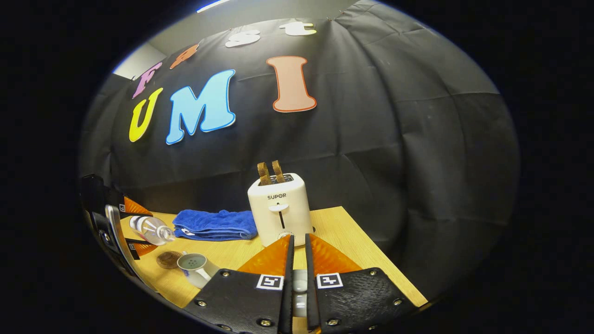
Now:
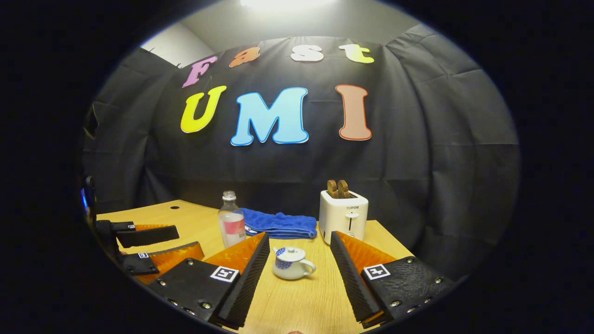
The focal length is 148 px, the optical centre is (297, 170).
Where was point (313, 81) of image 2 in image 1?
[245, 61]
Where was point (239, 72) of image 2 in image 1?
[177, 71]
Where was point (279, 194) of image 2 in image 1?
[218, 189]
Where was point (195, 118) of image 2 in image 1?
[138, 125]
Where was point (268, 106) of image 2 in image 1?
[196, 96]
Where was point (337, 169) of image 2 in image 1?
[278, 149]
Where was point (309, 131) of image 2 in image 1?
[236, 112]
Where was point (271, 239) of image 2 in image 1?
[206, 242]
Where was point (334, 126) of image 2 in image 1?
[268, 101]
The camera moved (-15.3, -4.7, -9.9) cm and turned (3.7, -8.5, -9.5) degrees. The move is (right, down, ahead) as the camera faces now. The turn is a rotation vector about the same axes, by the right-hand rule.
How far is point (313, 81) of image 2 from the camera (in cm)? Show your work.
In image 1: (245, 61)
Lens distortion: too large to triangulate
Depth ≈ 60.8 cm
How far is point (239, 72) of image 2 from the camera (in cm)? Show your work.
In image 1: (177, 71)
Lens distortion: too large to triangulate
Depth ≈ 63.6 cm
